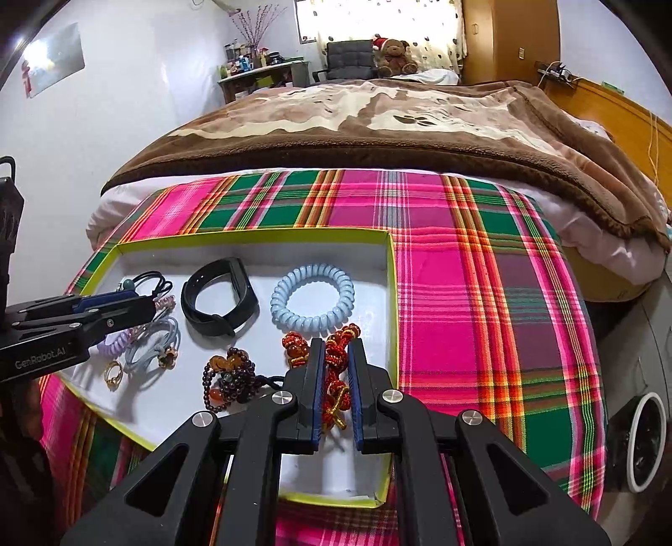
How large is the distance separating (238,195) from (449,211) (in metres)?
0.23

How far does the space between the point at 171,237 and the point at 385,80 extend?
1663 millimetres

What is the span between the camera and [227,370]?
0.12m

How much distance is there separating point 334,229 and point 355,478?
5.71 inches

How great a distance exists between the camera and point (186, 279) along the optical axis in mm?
196

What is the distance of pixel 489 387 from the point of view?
11.6 centimetres

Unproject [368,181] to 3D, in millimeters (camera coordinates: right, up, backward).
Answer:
(38, 108, -262)

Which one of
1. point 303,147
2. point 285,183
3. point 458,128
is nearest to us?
point 285,183

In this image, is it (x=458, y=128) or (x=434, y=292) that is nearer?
(x=434, y=292)

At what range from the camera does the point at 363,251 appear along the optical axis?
16.9cm

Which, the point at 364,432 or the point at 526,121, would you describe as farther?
the point at 526,121

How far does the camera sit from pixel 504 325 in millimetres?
139

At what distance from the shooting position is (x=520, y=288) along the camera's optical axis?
0.15 metres

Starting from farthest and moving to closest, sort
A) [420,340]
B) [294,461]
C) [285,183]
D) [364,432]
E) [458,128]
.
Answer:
[458,128] → [285,183] → [420,340] → [294,461] → [364,432]

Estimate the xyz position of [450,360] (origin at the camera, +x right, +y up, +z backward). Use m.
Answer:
(0.066, -0.044, -0.131)

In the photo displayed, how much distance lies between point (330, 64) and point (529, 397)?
8.424 feet

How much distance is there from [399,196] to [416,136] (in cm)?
35.1

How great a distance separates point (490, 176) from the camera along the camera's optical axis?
328mm

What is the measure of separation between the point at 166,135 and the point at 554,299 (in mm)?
1082

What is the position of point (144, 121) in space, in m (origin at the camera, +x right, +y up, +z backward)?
(-1.226, 1.044, -1.086)

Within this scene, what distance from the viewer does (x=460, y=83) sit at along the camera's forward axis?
4.863 ft

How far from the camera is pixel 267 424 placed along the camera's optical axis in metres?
0.06

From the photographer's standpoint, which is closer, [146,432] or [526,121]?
[146,432]
